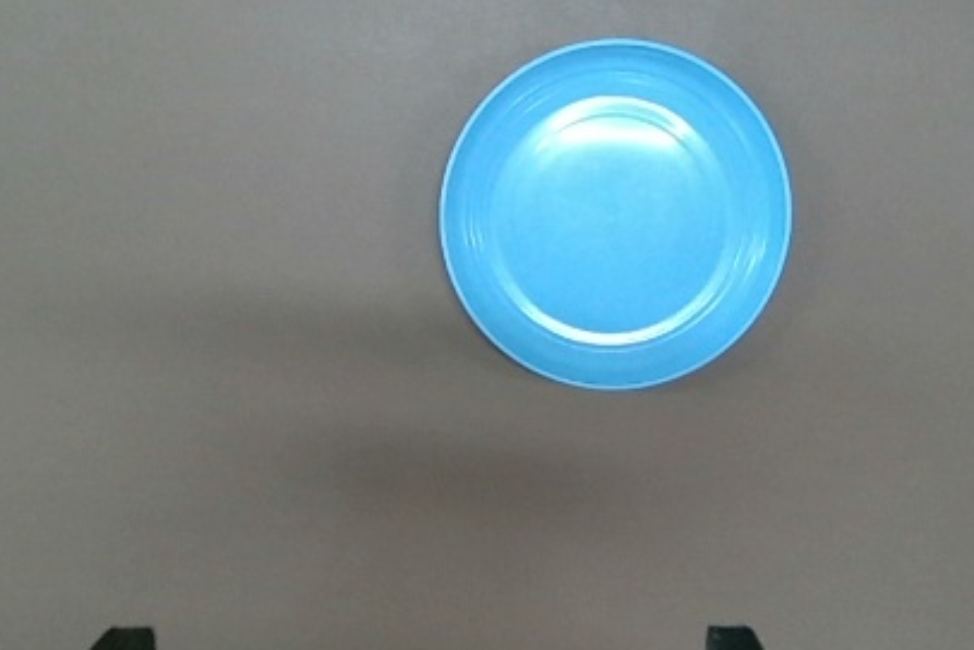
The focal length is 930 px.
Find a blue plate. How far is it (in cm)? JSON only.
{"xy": [615, 214], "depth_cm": 54.2}
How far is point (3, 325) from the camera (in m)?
0.560
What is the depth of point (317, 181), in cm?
54.6
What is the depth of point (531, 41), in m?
0.534
